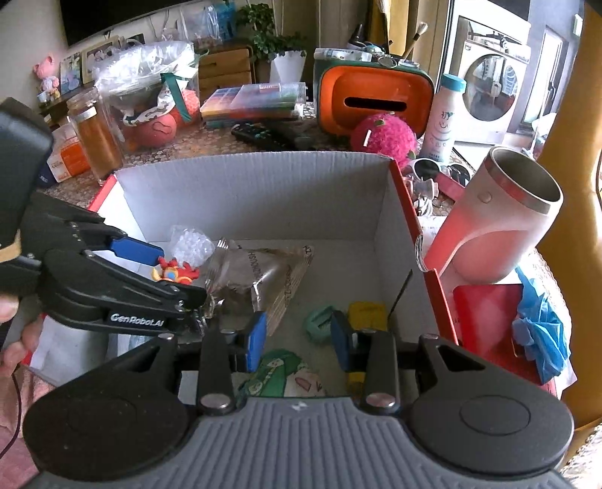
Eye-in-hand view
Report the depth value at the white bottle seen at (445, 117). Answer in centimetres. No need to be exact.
It's roughly 35 centimetres from the lens.
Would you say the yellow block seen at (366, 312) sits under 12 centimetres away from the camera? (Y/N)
N
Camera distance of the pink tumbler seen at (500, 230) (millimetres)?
197 millimetres from the camera.
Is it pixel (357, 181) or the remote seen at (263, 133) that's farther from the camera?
the remote seen at (263, 133)
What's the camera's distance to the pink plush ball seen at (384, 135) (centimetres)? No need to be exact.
That's 36 centimetres.
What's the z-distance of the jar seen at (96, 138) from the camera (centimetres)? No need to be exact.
Around 35 centimetres.
